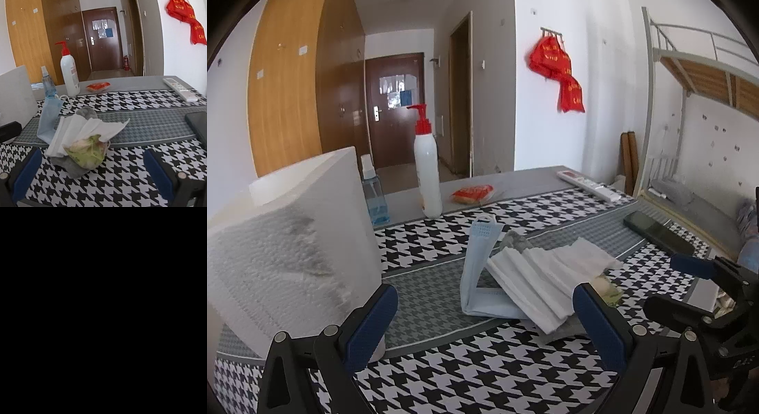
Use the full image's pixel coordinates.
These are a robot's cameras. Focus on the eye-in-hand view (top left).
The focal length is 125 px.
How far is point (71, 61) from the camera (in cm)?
39.2
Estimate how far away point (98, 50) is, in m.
3.481
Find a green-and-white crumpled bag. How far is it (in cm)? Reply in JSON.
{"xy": [87, 154], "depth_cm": 15.9}
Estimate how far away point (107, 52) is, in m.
3.482
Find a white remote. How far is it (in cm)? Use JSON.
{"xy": [180, 90], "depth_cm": 32.5}
